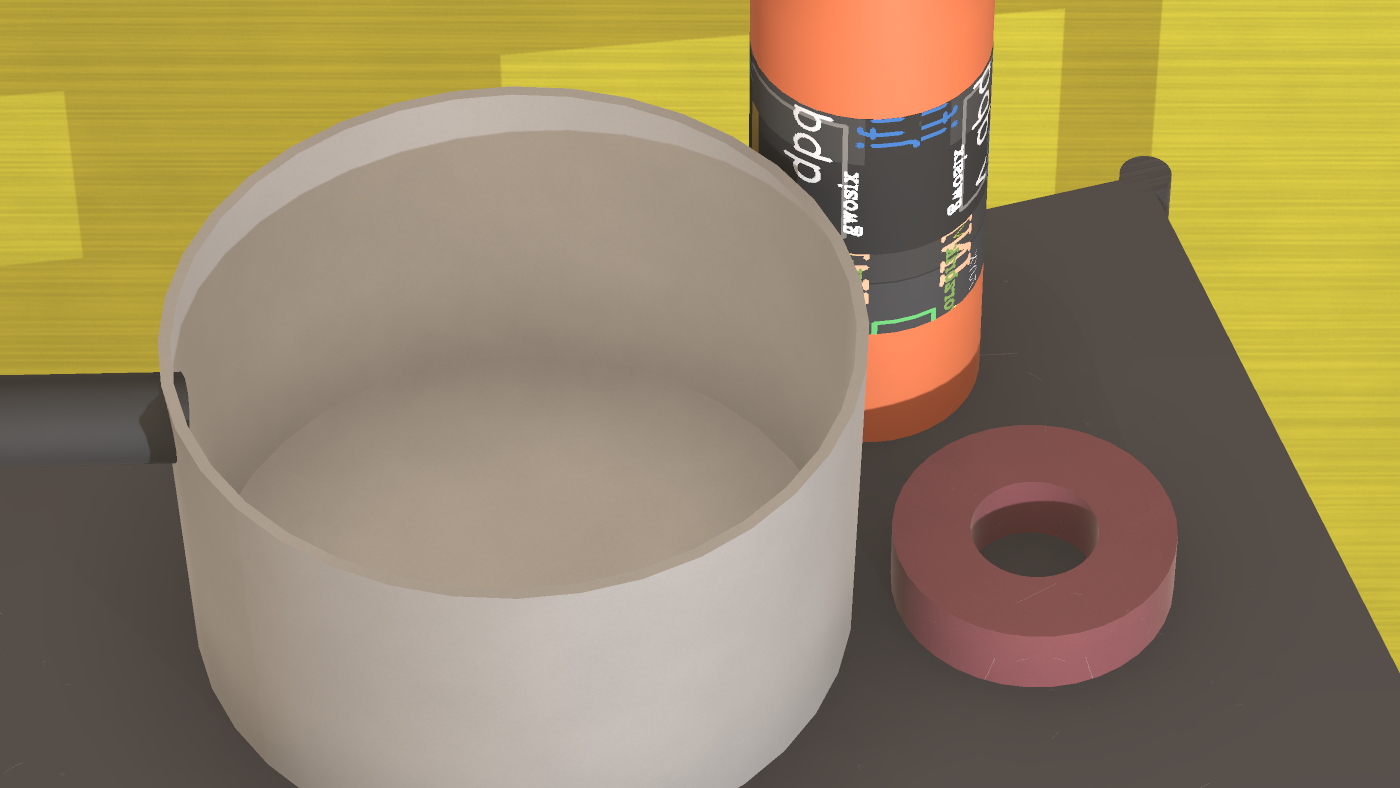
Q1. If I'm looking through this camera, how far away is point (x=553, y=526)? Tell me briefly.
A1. Somewhere near 147 cm.

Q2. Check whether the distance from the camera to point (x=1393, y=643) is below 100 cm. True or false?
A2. False.

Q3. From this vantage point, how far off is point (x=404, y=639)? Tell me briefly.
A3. About 135 cm from the camera.

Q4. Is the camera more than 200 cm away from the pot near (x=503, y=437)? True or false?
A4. False.

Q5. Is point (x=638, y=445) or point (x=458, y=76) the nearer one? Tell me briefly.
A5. Point (x=638, y=445) sits closer.

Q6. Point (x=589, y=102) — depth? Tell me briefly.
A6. Its depth is about 145 cm.

